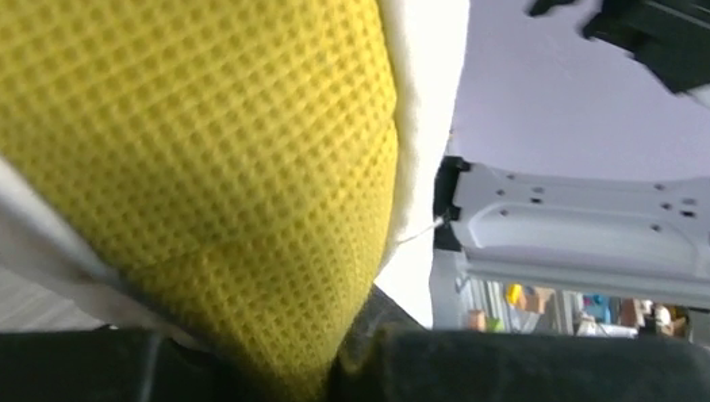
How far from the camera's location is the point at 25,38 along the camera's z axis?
54 millimetres

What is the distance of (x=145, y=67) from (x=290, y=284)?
2.9 cm

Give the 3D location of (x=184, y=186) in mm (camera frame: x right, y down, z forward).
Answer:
(-19, -2, 63)

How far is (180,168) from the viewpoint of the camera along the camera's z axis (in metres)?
0.062

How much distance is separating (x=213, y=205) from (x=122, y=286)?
1.6 centimetres

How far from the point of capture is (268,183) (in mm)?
64

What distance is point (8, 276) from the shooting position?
0.335m

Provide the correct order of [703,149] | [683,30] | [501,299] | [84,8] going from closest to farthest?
[84,8]
[683,30]
[703,149]
[501,299]

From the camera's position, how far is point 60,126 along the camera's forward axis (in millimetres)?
58

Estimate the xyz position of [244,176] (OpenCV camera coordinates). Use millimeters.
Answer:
(-12, -3, 63)

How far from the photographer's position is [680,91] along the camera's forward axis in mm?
285

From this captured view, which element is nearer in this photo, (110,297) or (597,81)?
(110,297)

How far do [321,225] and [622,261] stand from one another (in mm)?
465

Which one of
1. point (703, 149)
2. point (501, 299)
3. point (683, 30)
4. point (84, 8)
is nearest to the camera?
point (84, 8)

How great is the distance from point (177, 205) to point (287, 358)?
0.075 feet

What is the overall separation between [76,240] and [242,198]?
0.020 meters

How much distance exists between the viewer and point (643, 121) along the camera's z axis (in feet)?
2.405

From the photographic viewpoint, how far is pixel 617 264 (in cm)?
48.7

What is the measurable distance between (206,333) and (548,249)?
18.33 inches

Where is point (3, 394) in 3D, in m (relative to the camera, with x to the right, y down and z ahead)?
(-0.019, 0.011, 0.031)

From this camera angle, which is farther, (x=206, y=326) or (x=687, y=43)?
(x=687, y=43)

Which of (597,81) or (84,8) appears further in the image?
(597,81)

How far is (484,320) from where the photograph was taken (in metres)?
1.038
